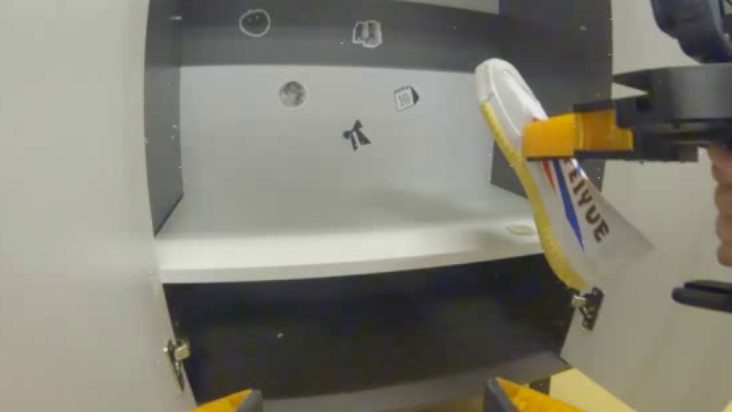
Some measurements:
Can you tell how far the surface at (184, 135) is from the camera in centimetres? No need to be exact. Don't use digits.
Fifty-five centimetres
How far away does the surface at (279, 354) sit from the point where this was shot in centimetres? No need to be exact. Don't use digits.
Fifty centimetres
what depth is the surface at (383, 189) at
Give it in centimetres. No need to be exact. Don't use digits.
Sixty-four centimetres
Estimate the real-world distance between the surface at (279, 354) and the surface at (383, 189). Give it in centimetres. No need to be exact. Don't use digits.
Thirty-one centimetres
